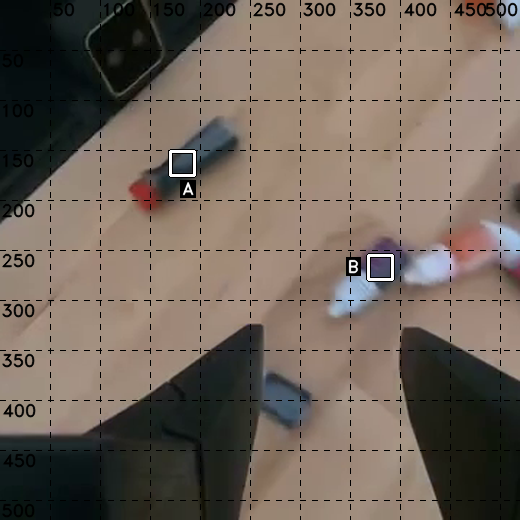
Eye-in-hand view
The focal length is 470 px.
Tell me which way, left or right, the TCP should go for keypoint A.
Left
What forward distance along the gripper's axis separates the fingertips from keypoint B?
0.117 meters
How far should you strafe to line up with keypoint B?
0.030 meters right
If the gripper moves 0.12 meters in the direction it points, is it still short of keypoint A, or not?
Yes
